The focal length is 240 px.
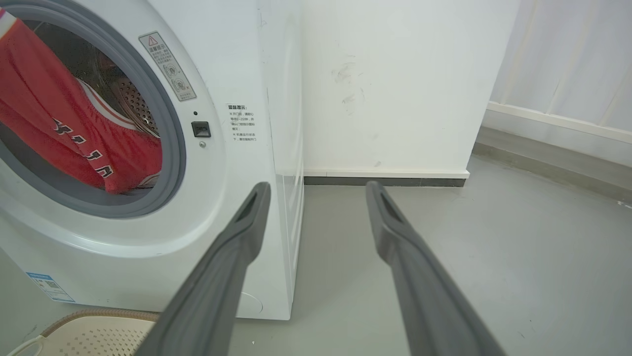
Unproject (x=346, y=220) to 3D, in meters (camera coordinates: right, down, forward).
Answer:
(0.117, 0.163, 0.875)

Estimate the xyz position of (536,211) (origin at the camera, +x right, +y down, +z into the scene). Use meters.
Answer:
(0.839, 0.138, 0.887)

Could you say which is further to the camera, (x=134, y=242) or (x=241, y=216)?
(x=134, y=242)

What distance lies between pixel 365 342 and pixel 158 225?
1.620 ft

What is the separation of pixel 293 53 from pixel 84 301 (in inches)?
29.94

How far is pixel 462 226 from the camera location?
83.4 cm

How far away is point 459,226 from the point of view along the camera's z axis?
32.84 inches

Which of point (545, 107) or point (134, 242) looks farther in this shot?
point (545, 107)

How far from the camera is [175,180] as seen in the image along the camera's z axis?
0.375 meters

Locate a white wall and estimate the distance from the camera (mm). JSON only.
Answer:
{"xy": [395, 89], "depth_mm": 835}

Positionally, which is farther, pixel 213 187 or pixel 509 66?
pixel 509 66

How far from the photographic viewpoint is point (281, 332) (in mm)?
553

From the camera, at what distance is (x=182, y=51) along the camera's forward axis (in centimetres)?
27.6

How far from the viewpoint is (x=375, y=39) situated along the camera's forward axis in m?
0.756

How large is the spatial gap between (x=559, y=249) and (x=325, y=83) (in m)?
0.927

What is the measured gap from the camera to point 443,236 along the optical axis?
2.611ft

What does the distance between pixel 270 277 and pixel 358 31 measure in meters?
0.733

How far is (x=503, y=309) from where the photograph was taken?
58.1 centimetres
